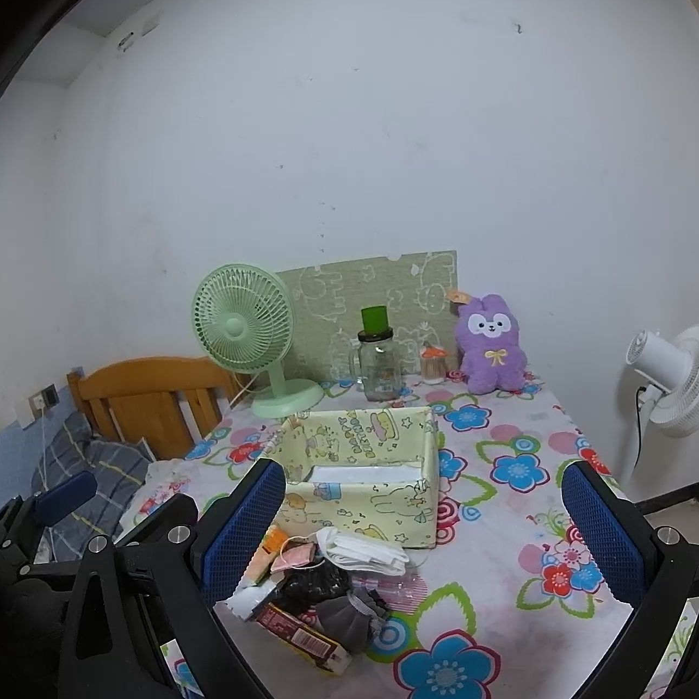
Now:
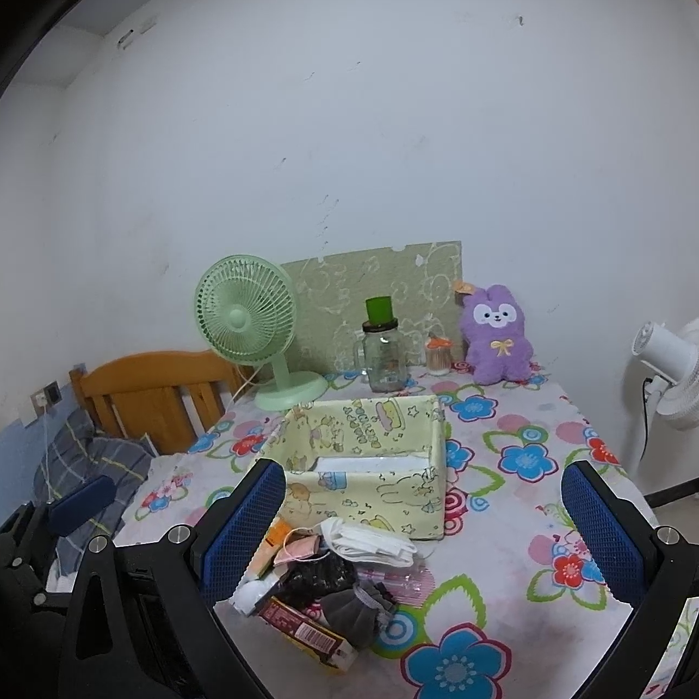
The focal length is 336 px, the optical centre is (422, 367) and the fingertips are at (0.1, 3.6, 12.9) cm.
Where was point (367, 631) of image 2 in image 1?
[361, 637]
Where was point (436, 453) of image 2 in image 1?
[428, 464]
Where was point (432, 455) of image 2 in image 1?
[425, 466]
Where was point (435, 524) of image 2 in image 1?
[427, 533]
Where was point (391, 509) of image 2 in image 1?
[385, 519]
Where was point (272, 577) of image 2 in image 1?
[269, 584]
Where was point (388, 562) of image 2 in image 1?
[381, 571]
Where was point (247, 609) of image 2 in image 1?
[245, 615]
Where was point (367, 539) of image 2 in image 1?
[360, 548]
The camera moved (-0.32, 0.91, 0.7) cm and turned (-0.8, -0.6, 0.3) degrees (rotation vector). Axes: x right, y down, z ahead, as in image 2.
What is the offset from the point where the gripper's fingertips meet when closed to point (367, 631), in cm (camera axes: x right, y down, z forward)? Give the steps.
Match in image 1: (361, 637)
Lens distortion: too large to triangulate
Estimated depth ≈ 20.0 cm
Right of the camera ≈ -4.3 cm
Down from the camera ≈ 20.7 cm
Offset = (right, down, depth) - fingertips = (-4.3, 20.7, 20.0) - (0.1, 3.6, 12.9) = (-4.4, 17.1, 7.1) cm
Is that point where the fingertips would close? no
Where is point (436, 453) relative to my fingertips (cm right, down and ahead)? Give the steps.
Match in image 1: (428, 464)
Lens distortion: small
With the camera's turn undone = (428, 464) rotated by (0.8, 0.6, -0.3) degrees = (432, 459)
Shift in y = 459 - 453 = 6 px, too small to triangulate
Estimated depth ≈ 30.6 cm
Right of the camera ≈ 1.3 cm
Down from the camera ≈ 8.0 cm
Offset = (right, down, depth) - fingertips = (1.3, 8.0, 30.6) - (0.1, 3.6, 12.9) = (1.2, 4.4, 17.7) cm
Is that point where the fingertips would close? no
